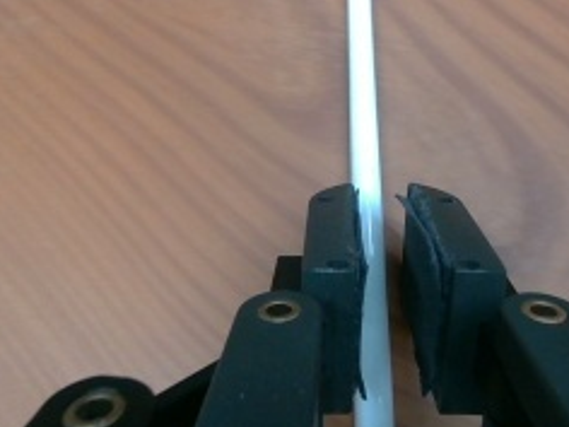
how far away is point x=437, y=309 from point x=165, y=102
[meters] ~0.085 meters.
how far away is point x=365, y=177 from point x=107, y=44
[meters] ~0.075 meters.
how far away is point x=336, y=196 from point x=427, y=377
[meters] ~0.034 meters.
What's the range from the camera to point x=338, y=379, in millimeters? ~76 millimeters.
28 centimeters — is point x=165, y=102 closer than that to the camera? Yes.
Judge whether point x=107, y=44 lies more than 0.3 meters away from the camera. No.
